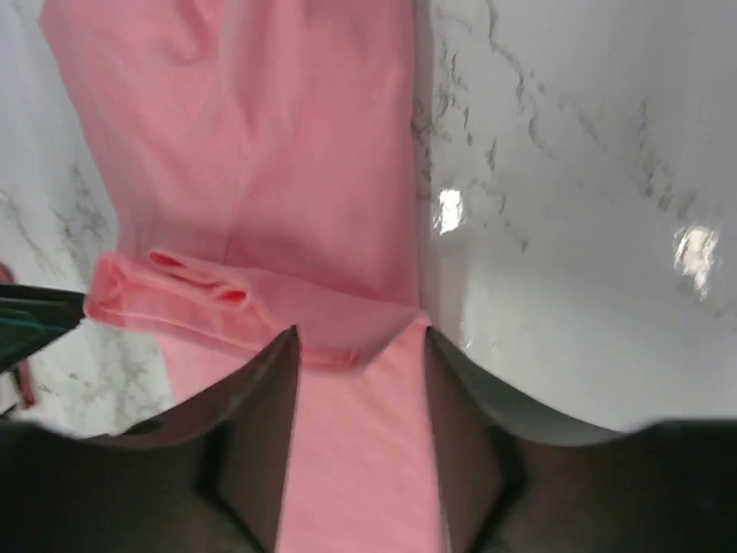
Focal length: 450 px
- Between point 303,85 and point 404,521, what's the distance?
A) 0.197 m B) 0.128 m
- A
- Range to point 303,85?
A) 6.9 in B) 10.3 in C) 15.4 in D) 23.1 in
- A
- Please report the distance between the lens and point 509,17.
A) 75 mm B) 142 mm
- B
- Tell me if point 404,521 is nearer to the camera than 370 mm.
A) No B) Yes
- B
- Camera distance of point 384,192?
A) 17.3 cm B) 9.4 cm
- A
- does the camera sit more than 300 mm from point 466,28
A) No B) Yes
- A
